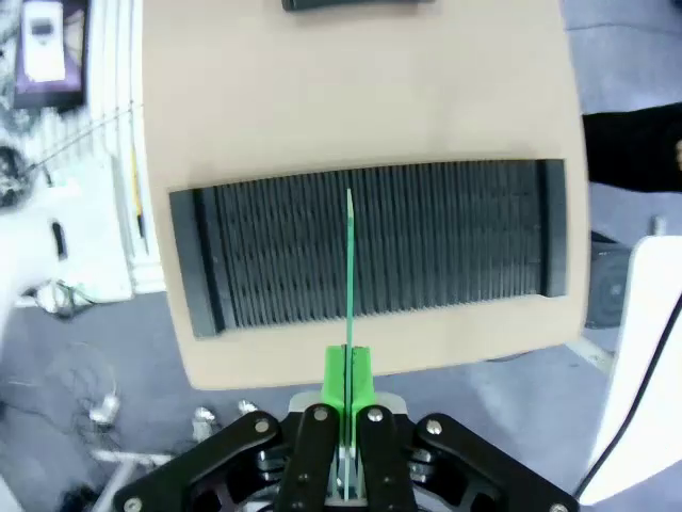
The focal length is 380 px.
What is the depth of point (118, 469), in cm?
143.0
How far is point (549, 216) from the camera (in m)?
0.428
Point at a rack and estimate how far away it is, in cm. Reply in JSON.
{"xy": [457, 245], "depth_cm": 45.4}
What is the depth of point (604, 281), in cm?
102.6
